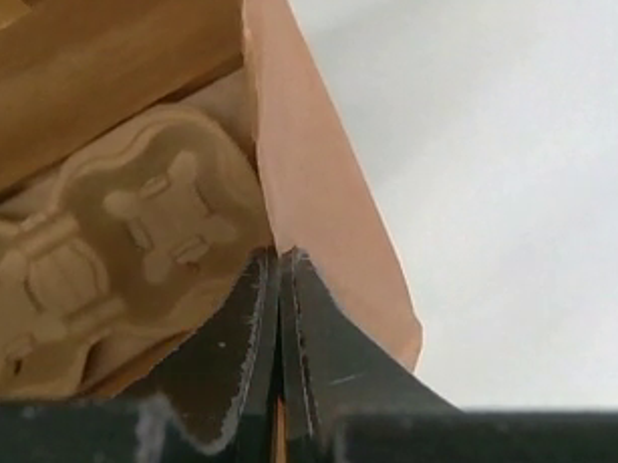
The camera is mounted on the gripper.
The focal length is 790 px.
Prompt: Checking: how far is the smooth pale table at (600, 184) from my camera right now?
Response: Around 56.1 centimetres

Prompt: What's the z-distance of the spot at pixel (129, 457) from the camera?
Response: Around 3.4 centimetres

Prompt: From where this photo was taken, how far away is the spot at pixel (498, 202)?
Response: Around 53.8 centimetres

